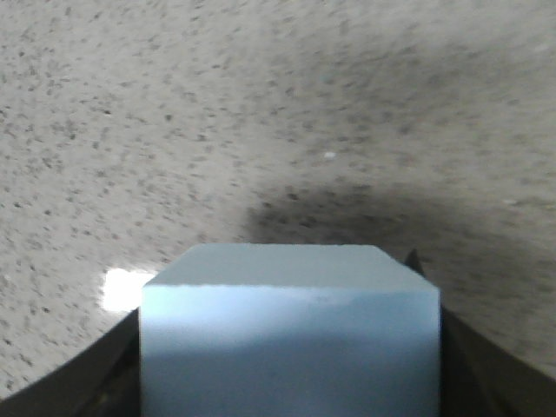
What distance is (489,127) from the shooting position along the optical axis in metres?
0.171

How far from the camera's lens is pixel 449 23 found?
0.174 m

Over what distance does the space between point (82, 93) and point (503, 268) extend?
18.6 cm

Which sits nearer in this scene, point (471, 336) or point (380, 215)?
point (471, 336)

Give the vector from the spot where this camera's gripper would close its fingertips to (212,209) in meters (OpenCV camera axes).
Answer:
(-0.029, -0.027, 0.061)

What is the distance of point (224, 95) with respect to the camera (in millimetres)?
179

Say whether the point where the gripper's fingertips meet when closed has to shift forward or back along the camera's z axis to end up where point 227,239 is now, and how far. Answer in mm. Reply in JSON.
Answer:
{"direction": "forward", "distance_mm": 60}

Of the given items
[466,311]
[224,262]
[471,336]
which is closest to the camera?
[471,336]

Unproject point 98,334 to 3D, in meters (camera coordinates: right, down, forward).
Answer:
(-0.074, 0.056, 0.179)

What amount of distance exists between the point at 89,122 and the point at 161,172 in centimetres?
3.7

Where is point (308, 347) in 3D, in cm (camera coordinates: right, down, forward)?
(0.7, 3.2, 9.1)

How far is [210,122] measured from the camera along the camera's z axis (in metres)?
0.179

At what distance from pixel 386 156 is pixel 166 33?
105 mm

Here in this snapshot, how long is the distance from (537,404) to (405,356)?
2.9 centimetres

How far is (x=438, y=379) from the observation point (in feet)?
0.273

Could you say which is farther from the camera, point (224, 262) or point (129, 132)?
point (129, 132)

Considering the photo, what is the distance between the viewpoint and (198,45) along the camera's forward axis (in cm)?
18.0

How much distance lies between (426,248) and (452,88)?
2.57 inches

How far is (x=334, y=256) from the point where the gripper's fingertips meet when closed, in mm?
21

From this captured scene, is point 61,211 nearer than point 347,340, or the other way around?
point 347,340

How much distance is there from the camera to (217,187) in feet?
0.583

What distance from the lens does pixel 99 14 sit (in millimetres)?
184

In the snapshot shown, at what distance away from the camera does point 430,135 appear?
0.173m

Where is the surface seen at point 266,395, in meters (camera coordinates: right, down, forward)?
(-0.002, 0.042, 0.092)

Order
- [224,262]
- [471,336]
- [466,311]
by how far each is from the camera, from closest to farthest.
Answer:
[471,336] → [224,262] → [466,311]

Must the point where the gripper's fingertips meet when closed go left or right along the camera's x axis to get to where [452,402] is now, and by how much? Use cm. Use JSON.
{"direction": "right", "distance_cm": 2.9}

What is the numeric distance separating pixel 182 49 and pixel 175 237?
0.260 ft
